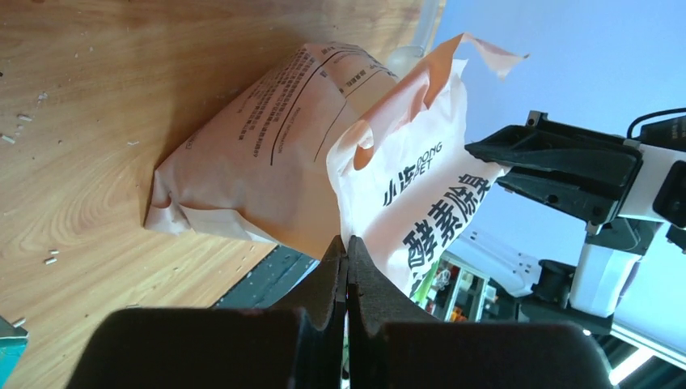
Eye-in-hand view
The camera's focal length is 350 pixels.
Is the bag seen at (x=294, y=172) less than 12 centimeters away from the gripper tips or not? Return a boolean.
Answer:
true
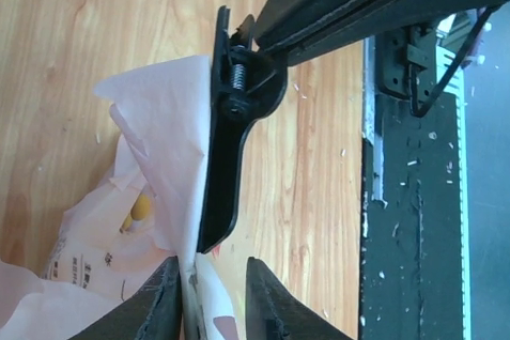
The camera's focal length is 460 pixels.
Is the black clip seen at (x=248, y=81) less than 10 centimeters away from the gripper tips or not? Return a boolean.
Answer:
true
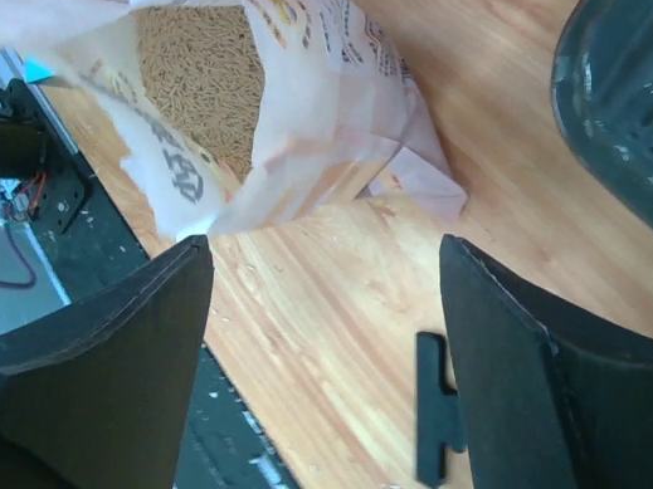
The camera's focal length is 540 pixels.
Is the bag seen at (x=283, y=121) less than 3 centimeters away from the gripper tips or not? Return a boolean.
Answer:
false
